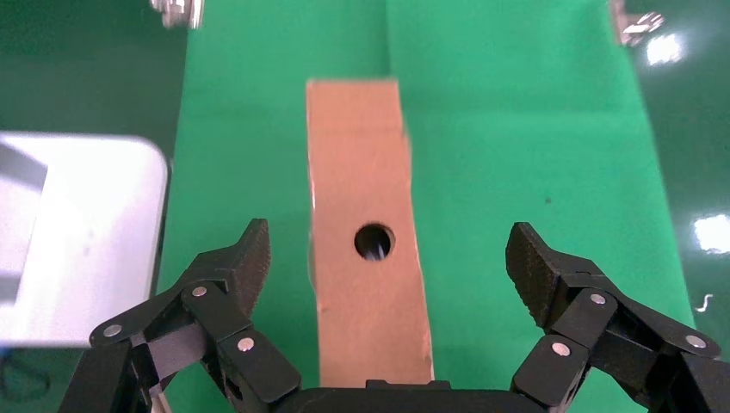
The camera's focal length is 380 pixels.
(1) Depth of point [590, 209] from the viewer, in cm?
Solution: around 43.3 cm
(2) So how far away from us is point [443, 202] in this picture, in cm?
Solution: around 43.9 cm
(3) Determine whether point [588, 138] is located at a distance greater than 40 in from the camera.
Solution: no
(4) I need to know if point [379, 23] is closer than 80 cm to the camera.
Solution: yes
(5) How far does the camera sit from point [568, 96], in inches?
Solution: around 18.5 in
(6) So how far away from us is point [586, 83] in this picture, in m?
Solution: around 0.476 m
